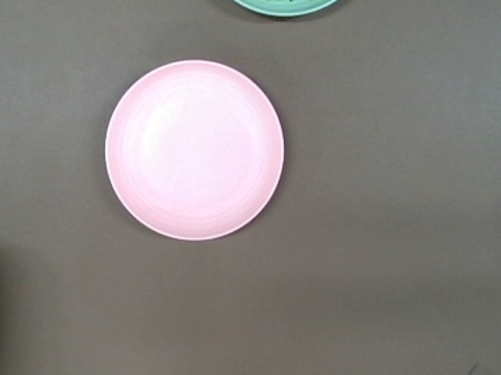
To pick up the pink plate near (194, 134), how wide is it across? 20.1 centimeters.
